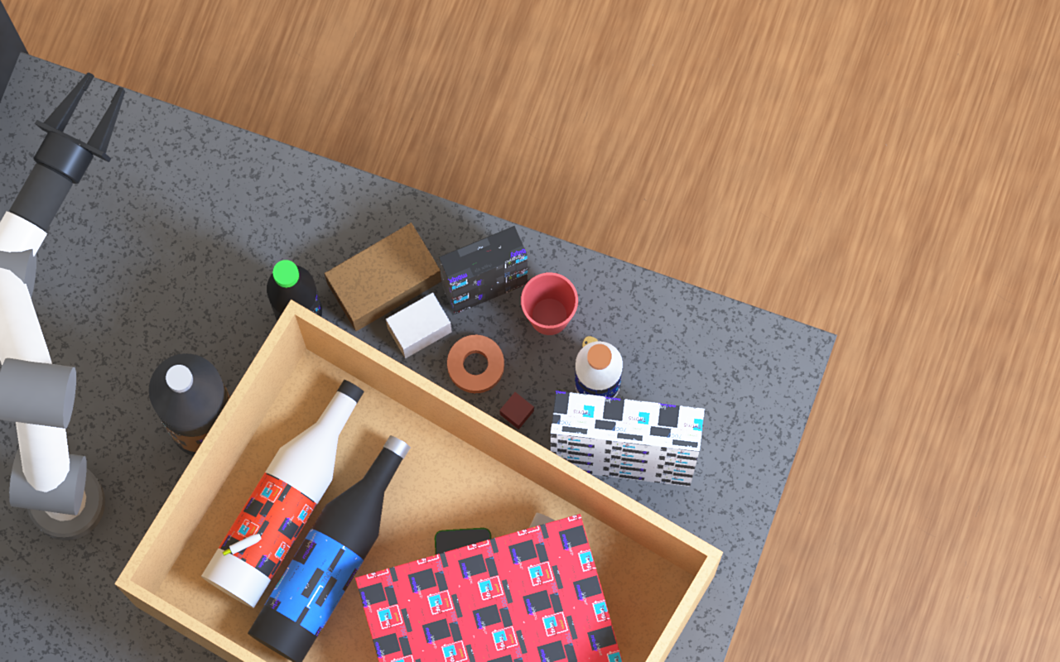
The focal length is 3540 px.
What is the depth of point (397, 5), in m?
5.315
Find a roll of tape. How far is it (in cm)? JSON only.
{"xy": [469, 348], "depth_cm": 444.7}
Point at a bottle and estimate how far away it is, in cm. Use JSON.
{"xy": [281, 504], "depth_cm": 434.9}
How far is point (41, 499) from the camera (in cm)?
422.8
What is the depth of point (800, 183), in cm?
525.8
